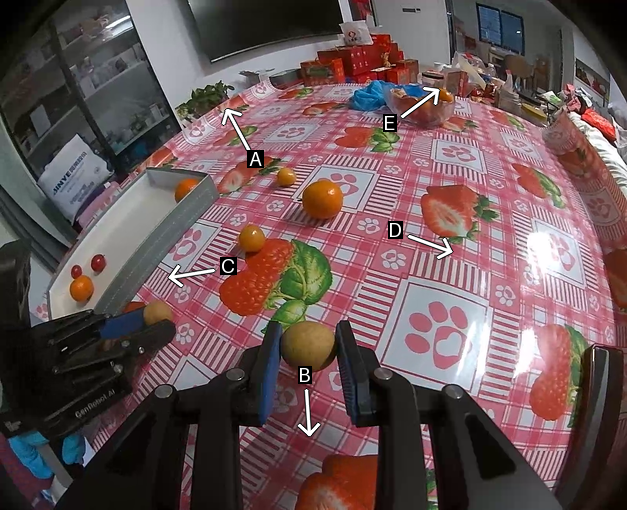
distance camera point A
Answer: 18.3 in or so.
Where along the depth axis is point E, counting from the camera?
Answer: I'd say 10.6 in.
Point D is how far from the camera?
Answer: Its depth is about 6.6 in.
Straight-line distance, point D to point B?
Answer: About 6.5 in apart.
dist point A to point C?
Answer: They're about 18.3 in apart.
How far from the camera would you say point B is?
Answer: About 4.7 in.
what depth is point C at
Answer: Roughly 8.4 in.
